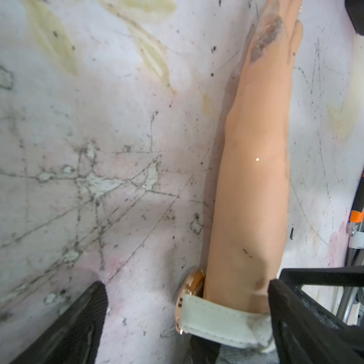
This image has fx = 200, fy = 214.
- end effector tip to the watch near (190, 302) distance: 2.3 cm
